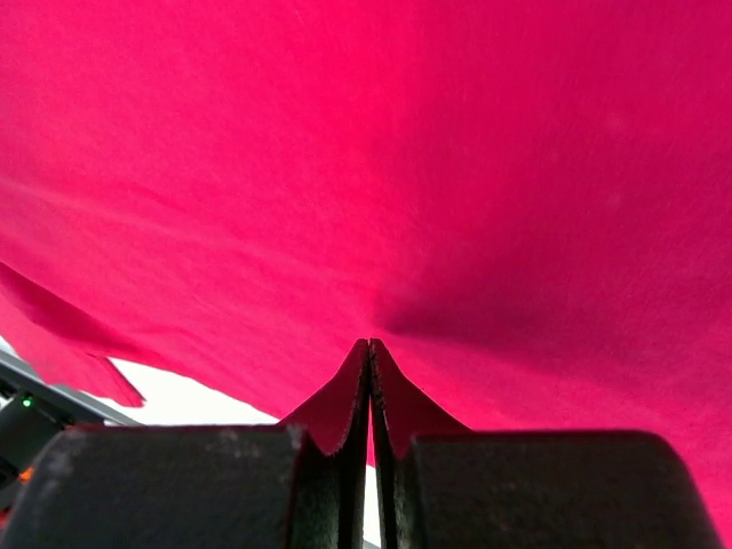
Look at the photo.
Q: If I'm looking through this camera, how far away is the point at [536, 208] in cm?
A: Approx. 10.1 cm.
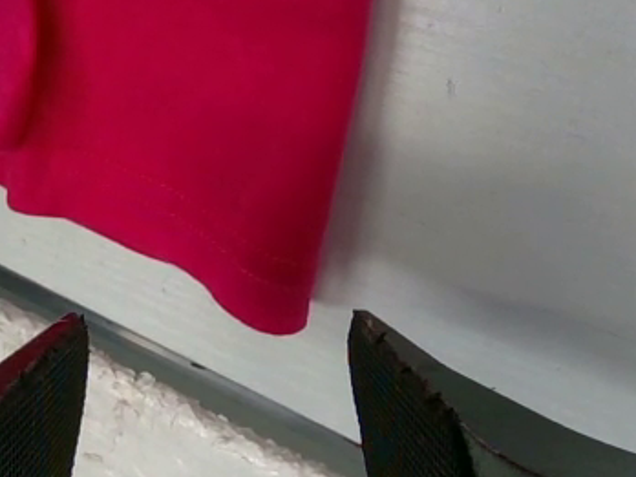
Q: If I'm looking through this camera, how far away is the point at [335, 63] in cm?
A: Approx. 15.2 cm.
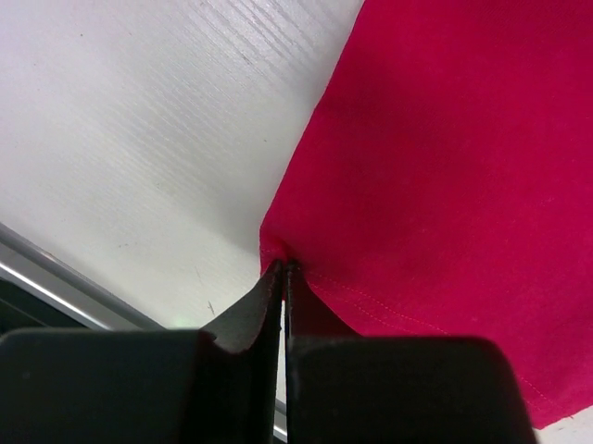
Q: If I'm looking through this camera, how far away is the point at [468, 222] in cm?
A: Approx. 11.9 cm.
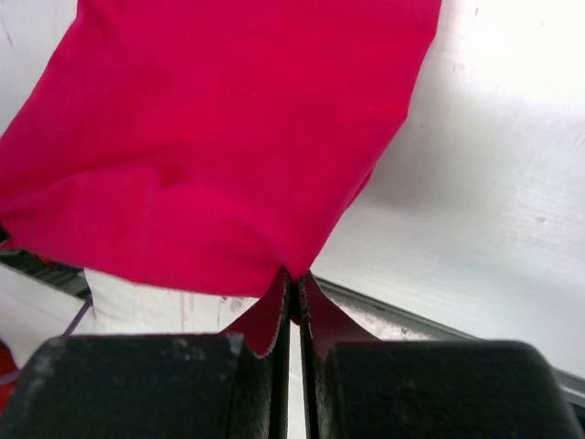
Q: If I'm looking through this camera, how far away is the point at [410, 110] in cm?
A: Approx. 22.6 cm.
